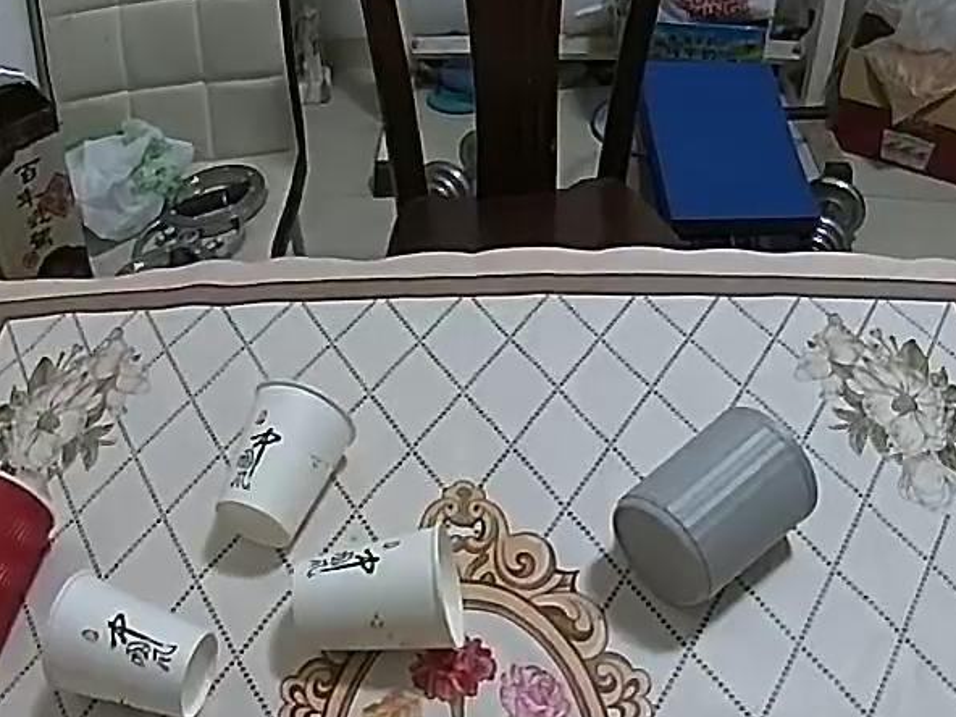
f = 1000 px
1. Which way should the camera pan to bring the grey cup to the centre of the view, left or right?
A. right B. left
A
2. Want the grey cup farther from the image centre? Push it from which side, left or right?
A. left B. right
A
